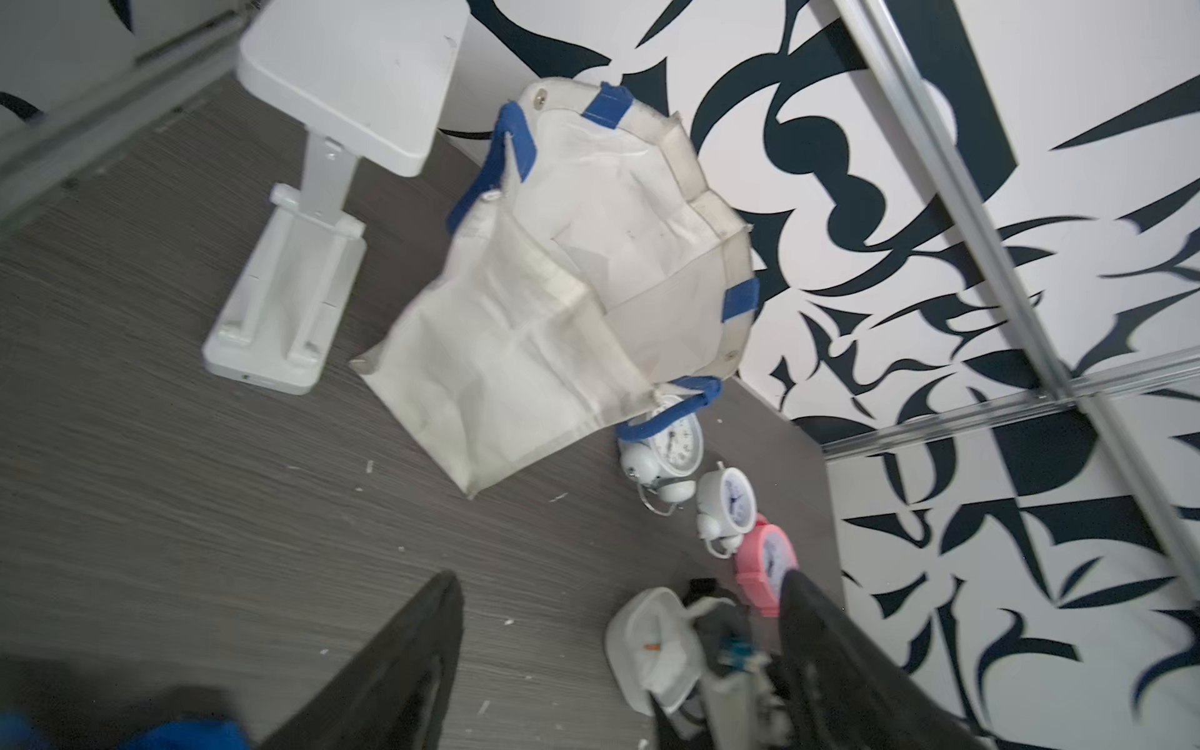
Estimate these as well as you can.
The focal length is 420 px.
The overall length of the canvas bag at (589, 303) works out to 15.0 in.
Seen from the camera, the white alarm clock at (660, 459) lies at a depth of 20.0 in.
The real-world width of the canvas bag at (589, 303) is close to 7.8 in.
